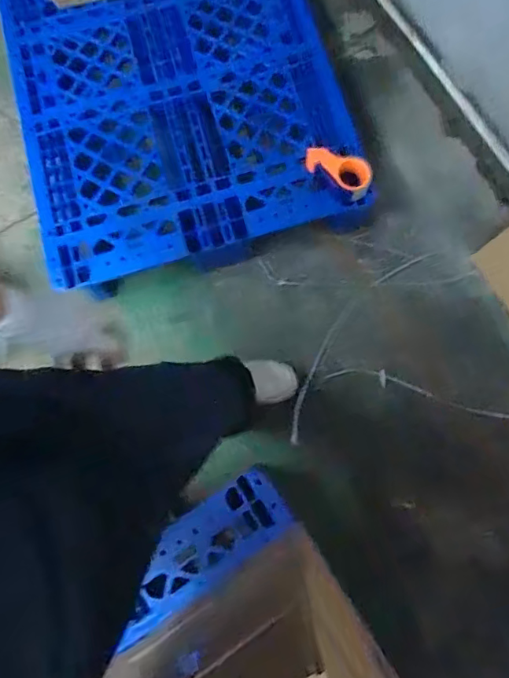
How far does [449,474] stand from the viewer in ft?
4.268

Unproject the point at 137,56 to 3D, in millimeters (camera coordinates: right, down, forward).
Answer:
(-320, -770, 1366)

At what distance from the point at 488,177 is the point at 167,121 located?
2.855 ft

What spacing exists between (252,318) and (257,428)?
27.9 centimetres

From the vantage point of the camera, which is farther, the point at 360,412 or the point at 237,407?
the point at 360,412

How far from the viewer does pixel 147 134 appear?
1324 millimetres

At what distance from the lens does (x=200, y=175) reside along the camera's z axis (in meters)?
1.288

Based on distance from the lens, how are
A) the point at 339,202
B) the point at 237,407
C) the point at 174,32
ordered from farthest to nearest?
the point at 174,32 → the point at 339,202 → the point at 237,407

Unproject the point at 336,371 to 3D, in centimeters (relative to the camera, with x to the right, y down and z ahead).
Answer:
(21.0, 8.0, 134.9)

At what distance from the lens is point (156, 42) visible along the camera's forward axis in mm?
1359

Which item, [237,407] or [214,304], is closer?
[237,407]

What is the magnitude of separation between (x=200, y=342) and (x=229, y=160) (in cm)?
47.4

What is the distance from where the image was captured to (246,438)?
4.347 feet

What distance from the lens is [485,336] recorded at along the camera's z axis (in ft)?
4.285

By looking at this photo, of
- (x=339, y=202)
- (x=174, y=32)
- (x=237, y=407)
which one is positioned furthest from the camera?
(x=174, y=32)

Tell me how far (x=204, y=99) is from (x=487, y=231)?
0.819 metres

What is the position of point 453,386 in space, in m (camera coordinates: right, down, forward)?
(0.491, 0.116, 1.295)

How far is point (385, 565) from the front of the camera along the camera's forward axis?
1.317 meters

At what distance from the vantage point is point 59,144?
4.435 ft

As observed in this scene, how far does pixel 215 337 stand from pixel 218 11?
0.885m

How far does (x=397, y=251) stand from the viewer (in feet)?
4.473

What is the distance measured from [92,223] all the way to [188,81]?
45.4cm

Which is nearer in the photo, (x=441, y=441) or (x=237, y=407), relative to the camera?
(x=237, y=407)
